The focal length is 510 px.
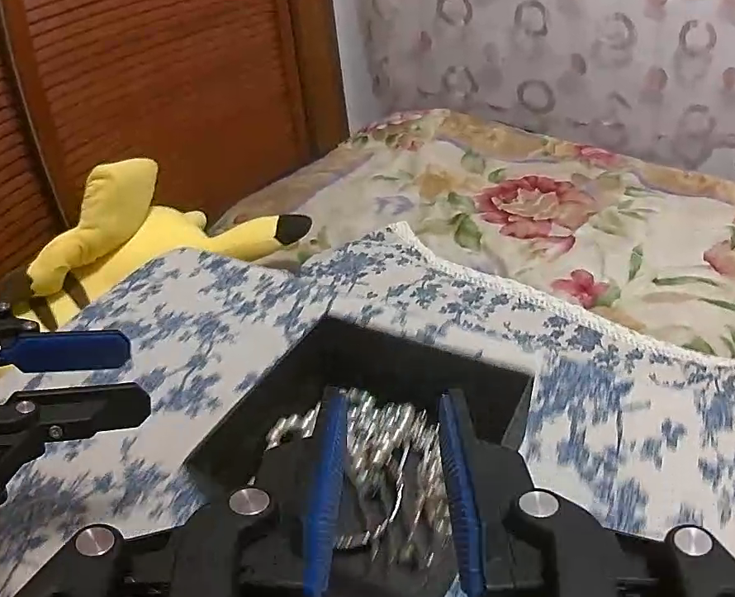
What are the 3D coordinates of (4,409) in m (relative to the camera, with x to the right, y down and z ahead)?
(-0.125, 0.039, 0.139)

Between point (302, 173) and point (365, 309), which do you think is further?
point (302, 173)

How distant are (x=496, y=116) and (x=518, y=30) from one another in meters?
0.392

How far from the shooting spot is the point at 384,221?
40.10 inches

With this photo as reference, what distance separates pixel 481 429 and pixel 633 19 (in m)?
1.844

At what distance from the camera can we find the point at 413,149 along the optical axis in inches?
49.01

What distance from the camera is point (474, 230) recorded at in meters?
0.979

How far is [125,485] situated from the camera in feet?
0.922

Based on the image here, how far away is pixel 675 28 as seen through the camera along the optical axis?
1.395 meters

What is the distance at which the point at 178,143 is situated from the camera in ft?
3.319

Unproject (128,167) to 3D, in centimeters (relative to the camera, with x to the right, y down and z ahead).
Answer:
(-33.4, -17.9, 63.7)

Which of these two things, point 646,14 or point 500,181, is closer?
point 500,181

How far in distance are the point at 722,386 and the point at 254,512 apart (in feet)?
1.991

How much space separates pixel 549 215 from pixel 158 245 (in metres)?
0.758

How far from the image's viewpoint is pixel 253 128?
1.191m

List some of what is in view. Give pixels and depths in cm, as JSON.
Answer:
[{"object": "blue-flowered cloth", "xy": [685, 467], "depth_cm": 23.7}, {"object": "black jewelry box", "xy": [429, 364], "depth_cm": 27.3}, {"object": "yellow plush toy", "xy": [131, 236], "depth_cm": 67.9}]

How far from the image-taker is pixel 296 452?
0.315 ft

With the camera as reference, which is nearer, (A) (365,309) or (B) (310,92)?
(A) (365,309)
